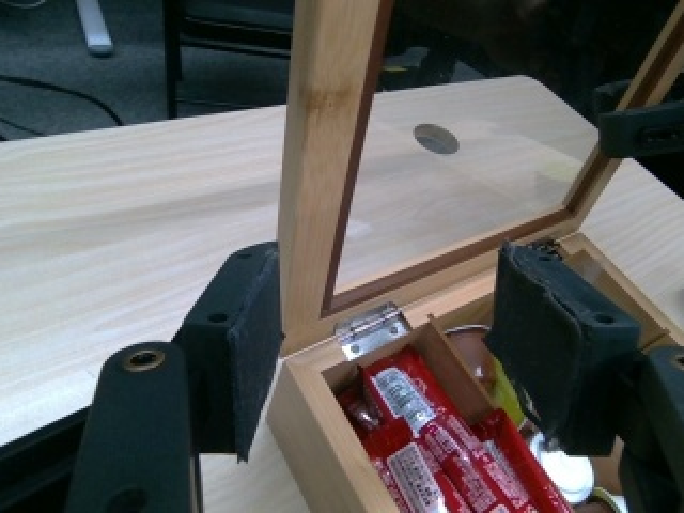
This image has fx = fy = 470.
farther item, the spot at (26, 317) vs the spot at (287, 33): the spot at (287, 33)
the spot at (467, 452) distance from the spot at (146, 103): 142 cm
distance from camera to the spot at (240, 84): 153 cm
measured depth of the spot at (424, 447): 21 cm
